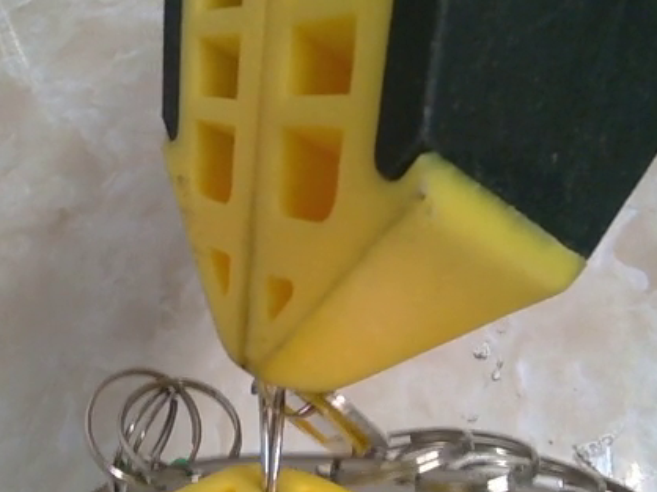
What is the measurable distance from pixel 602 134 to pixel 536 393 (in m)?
0.202

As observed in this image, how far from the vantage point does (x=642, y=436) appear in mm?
243

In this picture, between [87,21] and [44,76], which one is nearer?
[44,76]

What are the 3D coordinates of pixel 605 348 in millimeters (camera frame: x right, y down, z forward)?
(115, 43, 268)

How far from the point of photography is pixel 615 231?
12.15 inches

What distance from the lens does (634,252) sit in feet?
0.986

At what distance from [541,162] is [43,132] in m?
0.354

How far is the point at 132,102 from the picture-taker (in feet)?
1.228

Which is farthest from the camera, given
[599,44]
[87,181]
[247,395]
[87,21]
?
[87,21]

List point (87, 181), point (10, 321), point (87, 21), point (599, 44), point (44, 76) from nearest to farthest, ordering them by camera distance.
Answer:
1. point (599, 44)
2. point (10, 321)
3. point (87, 181)
4. point (44, 76)
5. point (87, 21)

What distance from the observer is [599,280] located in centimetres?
29.0

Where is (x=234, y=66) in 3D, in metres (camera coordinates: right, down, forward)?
(-0.013, -0.024, 0.082)

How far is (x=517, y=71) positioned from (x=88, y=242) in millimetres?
279

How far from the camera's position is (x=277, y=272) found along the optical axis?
0.236 feet

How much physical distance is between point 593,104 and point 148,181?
0.952 feet

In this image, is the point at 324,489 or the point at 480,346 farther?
the point at 480,346

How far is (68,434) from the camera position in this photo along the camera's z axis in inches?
9.35

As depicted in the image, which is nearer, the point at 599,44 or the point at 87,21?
the point at 599,44

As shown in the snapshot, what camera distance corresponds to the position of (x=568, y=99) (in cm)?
6.6

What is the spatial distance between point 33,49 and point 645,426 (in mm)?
419

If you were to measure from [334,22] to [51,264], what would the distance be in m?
0.269

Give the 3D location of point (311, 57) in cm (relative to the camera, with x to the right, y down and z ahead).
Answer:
(-0.2, -2.1, 6.9)

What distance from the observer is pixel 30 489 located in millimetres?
223
